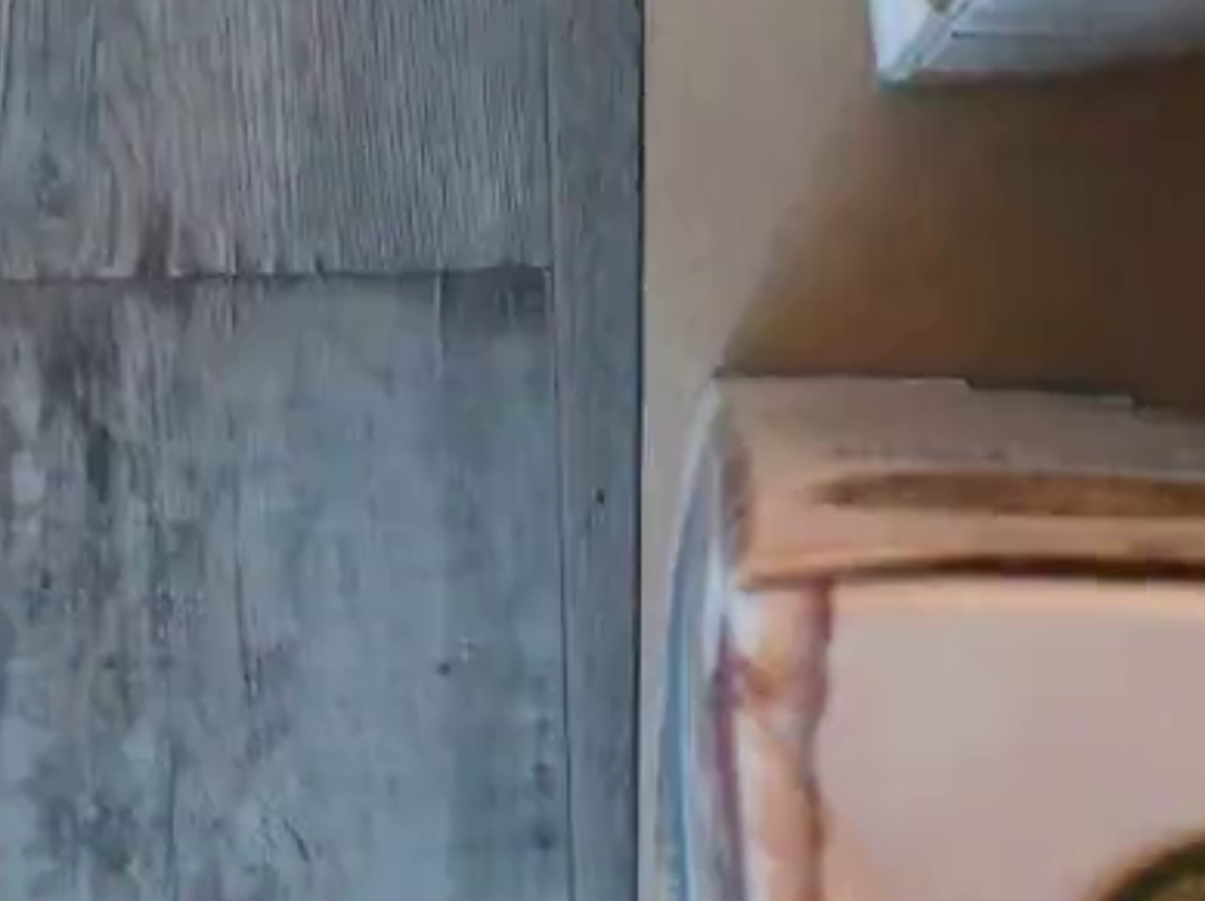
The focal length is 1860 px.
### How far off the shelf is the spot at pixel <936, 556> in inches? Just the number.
7.7

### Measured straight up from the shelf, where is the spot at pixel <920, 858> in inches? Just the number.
7.8

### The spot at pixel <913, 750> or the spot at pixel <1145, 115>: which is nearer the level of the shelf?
spot at pixel <1145, 115>

